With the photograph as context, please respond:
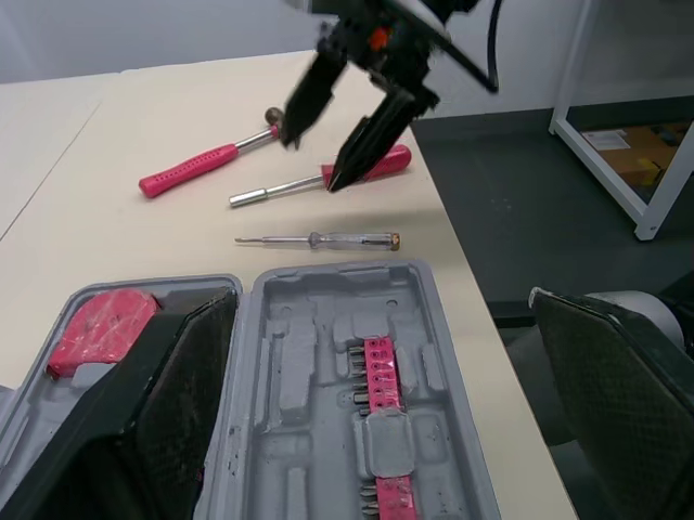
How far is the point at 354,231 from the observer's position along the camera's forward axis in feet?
1.155

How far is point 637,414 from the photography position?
0.221ft

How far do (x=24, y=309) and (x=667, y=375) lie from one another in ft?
1.253

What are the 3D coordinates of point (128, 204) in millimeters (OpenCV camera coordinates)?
(-210, -54, 402)

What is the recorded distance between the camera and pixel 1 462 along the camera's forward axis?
0.219 metres

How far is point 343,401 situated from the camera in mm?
236

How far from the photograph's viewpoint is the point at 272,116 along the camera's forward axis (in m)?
0.467

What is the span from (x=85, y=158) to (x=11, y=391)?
316 millimetres

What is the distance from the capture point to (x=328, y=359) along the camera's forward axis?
0.253m

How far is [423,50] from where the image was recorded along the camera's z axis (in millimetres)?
236

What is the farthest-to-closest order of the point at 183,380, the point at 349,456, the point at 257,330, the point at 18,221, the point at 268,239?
the point at 18,221 → the point at 268,239 → the point at 257,330 → the point at 349,456 → the point at 183,380

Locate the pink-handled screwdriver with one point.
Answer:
(393, 159)

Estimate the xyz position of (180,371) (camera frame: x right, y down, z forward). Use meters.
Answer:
(-0.027, 0.018, 0.067)

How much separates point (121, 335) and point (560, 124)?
5.878ft

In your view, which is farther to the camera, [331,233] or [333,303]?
[331,233]

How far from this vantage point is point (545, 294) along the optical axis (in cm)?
9.6

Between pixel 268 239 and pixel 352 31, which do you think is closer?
pixel 352 31

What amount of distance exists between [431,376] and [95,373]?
19.8 cm
